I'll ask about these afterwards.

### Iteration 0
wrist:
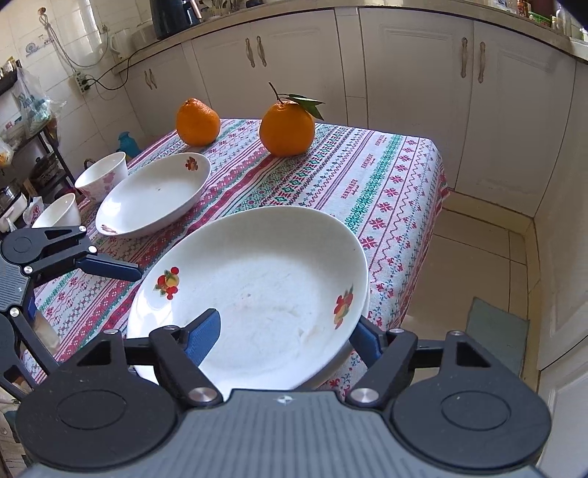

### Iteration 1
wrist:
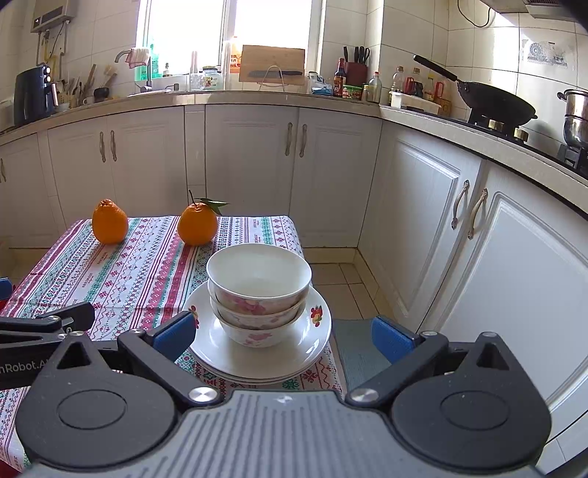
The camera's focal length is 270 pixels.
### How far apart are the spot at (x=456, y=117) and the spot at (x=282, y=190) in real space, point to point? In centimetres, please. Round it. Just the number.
103

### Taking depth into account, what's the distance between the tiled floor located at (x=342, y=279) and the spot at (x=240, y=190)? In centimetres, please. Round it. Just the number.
66

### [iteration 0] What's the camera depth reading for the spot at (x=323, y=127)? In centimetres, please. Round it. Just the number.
44

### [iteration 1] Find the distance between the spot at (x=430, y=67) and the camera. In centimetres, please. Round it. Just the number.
64

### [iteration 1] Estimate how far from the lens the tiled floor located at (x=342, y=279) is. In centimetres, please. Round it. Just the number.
135

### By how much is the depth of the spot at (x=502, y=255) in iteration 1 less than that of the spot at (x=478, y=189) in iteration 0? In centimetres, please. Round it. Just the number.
36

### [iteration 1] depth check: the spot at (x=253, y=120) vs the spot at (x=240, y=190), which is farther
spot at (x=240, y=190)

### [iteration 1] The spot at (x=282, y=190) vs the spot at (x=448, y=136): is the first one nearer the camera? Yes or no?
No.

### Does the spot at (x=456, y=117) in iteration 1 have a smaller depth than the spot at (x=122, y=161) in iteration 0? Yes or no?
No.

